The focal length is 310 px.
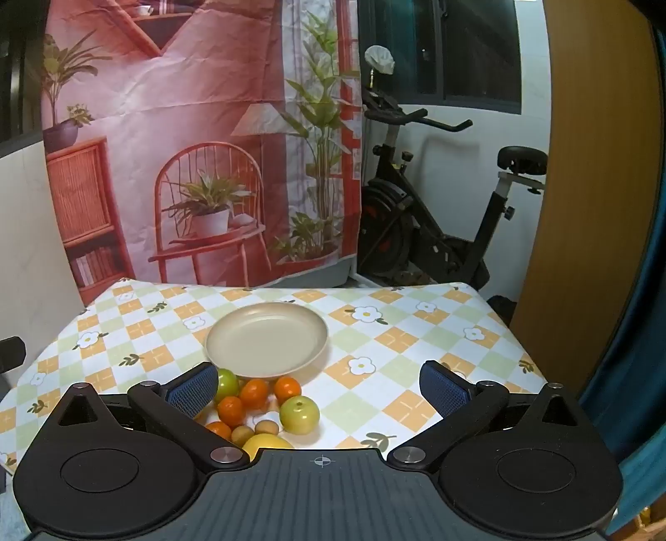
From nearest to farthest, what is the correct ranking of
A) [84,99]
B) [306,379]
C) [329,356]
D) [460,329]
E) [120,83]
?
[306,379] → [329,356] → [460,329] → [84,99] → [120,83]

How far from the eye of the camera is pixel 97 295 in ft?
2.798

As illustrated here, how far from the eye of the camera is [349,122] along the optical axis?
1215 mm

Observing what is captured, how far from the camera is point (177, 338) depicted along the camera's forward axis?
51.7 cm

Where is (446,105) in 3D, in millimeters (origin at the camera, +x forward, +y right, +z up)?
(1333, 675, 987)

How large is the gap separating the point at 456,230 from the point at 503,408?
156.0cm

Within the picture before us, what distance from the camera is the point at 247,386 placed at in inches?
14.99

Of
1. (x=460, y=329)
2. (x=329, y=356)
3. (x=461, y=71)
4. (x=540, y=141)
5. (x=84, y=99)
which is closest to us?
(x=329, y=356)

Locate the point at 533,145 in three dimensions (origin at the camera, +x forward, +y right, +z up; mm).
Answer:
(990, 922, 627)

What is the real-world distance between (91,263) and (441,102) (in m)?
1.753

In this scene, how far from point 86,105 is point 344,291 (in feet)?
3.053

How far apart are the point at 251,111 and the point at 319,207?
1.674 feet

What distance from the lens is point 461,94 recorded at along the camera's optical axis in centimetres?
125.2

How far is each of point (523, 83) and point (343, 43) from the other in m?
0.805

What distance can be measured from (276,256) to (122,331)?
0.812 metres

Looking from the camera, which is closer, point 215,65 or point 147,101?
point 147,101

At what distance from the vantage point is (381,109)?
1.193 meters

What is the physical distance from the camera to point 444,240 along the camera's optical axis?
1116mm

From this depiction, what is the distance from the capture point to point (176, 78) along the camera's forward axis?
741 millimetres

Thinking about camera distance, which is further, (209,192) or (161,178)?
(209,192)

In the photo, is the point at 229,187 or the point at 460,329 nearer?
the point at 460,329

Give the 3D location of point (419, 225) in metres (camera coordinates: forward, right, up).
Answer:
(1.346, 0.456, 0.298)

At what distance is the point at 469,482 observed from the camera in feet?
0.145
